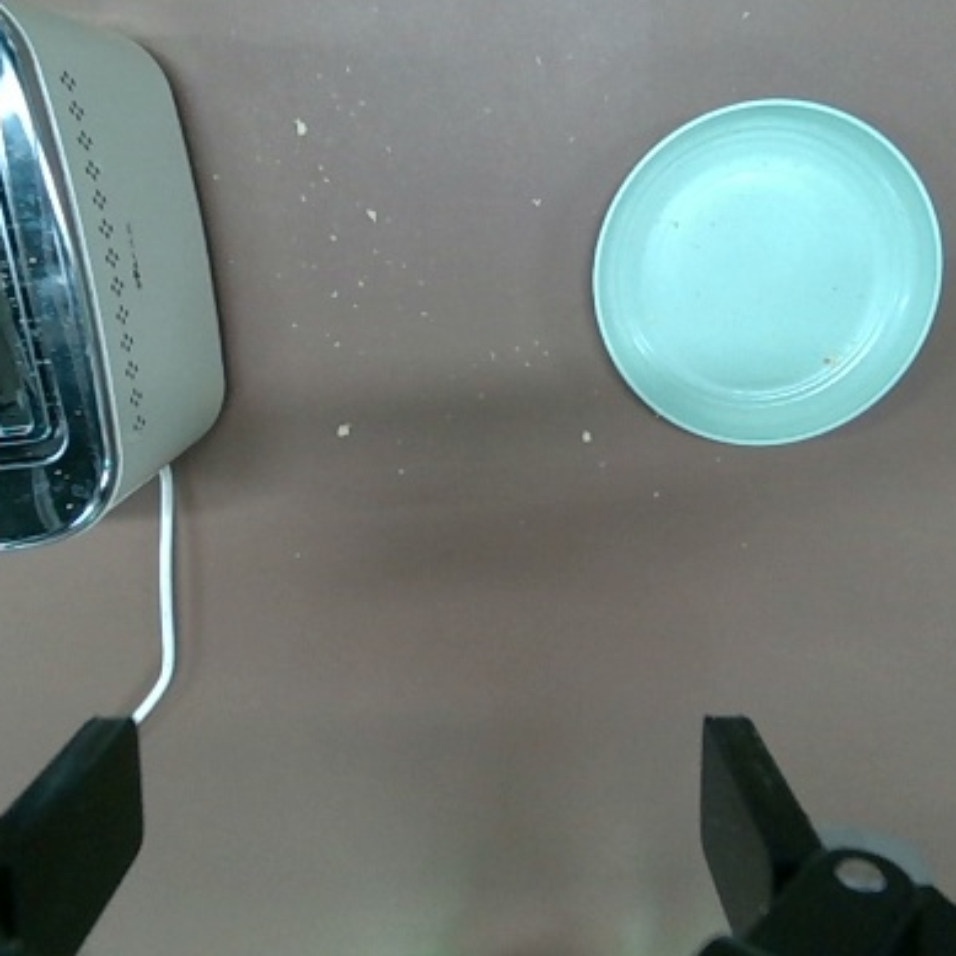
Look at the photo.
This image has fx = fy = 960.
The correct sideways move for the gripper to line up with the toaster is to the left.
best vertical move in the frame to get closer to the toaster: up
